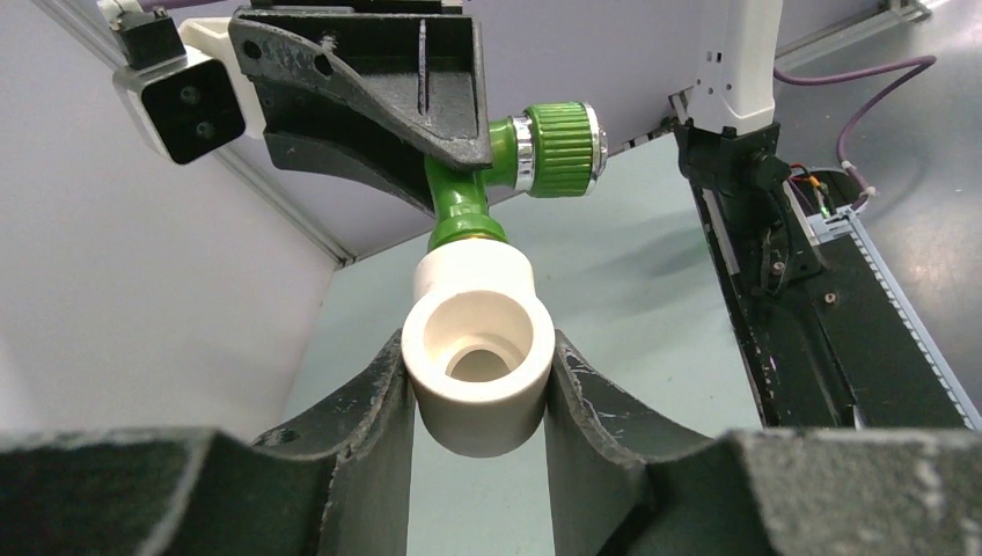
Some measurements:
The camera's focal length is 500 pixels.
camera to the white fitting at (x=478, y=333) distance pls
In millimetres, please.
approximately 128 millimetres
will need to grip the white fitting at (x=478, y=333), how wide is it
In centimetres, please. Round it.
approximately 3 centimetres
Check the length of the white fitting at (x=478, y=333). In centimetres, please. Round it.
approximately 6 centimetres
